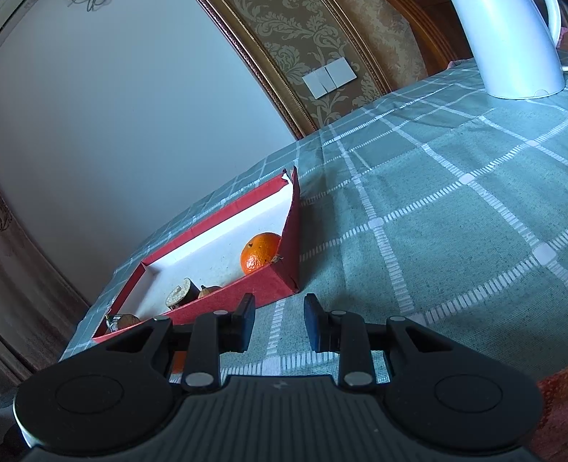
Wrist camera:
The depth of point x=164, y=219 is 962 millimetres.
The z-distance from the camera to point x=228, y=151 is 894 millimetres.
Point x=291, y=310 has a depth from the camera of 187 millimetres.
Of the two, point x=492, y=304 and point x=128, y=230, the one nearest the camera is point x=492, y=304.
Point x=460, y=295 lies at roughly 119 millimetres from the camera.
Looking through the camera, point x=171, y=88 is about 777 millimetres away.
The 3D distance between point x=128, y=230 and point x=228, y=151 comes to 513 millimetres.
